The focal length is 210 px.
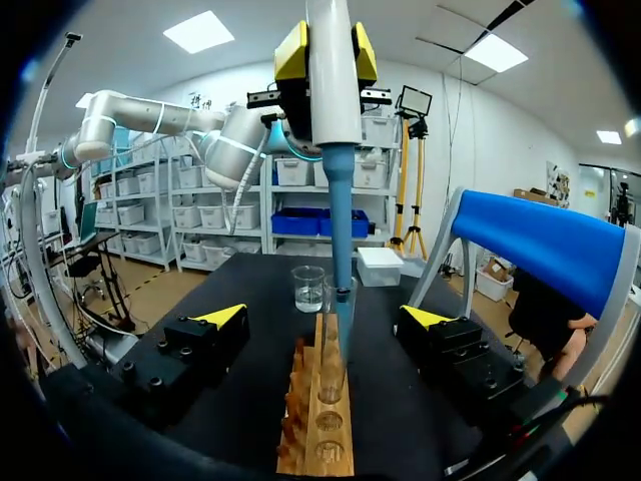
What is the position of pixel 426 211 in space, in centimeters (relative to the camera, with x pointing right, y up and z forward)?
(120.2, 26.6, 229.9)

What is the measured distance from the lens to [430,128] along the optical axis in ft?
6.773

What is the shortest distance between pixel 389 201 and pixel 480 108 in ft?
6.644

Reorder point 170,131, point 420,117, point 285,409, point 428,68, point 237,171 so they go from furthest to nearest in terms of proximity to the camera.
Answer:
1. point 428,68
2. point 420,117
3. point 170,131
4. point 237,171
5. point 285,409

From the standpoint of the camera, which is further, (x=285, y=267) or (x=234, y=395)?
(x=285, y=267)

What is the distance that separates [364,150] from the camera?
198.8 centimetres

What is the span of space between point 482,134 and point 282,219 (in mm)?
2783

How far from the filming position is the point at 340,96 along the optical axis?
8.2 cm

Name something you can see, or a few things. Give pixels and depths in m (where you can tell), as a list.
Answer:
- clear test tube (336,346)
- rack (321,432)
- white box (380,265): 0.510 m
- beaker (307,287)

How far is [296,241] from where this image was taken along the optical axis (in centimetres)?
222.8

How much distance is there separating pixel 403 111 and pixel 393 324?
5.285 ft

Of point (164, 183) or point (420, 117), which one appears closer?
point (420, 117)

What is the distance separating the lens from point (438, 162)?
2154mm

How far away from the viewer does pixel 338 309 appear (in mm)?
123

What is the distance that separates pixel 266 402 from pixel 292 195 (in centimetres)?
224.0

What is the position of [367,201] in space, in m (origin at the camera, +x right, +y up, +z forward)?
(0.471, 0.362, 2.312)

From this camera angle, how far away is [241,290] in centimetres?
48.6

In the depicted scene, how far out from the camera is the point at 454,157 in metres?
2.136
